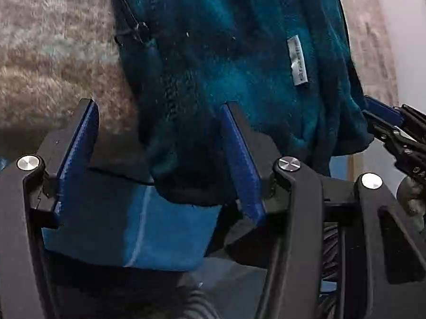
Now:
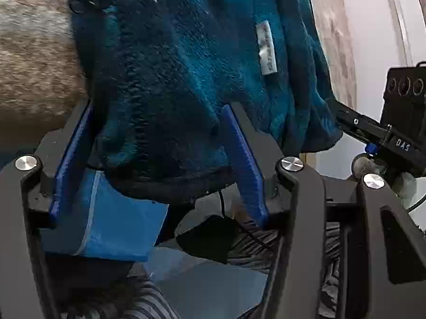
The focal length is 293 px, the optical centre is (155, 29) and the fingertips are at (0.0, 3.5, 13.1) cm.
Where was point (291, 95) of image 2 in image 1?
[321, 102]
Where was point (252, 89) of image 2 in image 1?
[285, 99]
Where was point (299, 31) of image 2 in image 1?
[327, 42]
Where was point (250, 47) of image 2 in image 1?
[282, 61]
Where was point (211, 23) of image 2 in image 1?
[243, 46]
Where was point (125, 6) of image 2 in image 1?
[164, 40]
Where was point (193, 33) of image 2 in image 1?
[226, 56]
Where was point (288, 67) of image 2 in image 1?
[318, 76]
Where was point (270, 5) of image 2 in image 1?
[299, 21]
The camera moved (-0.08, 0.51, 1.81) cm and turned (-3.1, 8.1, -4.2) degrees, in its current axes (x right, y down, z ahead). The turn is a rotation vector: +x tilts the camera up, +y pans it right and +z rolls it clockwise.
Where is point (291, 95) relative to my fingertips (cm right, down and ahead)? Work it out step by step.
In image 1: (321, 102)
Lens distortion: too large to triangulate
Estimated depth ≈ 17.0 cm
Right of the camera ≈ 8.7 cm
Down from the camera ≈ 4.2 cm
From the fingertips = (right, down, depth) − fingertips = (8.7, 4.2, 17.0) − (0.0, 3.5, 13.1) = (8.7, 0.7, 3.9) cm
Between the fingers? no
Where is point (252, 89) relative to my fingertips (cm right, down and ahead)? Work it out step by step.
In image 1: (285, 99)
Lens distortion: too large to triangulate
Estimated depth ≈ 14.8 cm
Right of the camera ≈ 5.2 cm
Down from the camera ≈ 3.2 cm
From the fingertips = (right, down, depth) − fingertips = (5.2, 3.2, 14.8) − (0.0, 3.5, 13.1) = (5.2, -0.3, 1.7) cm
Between the fingers? no
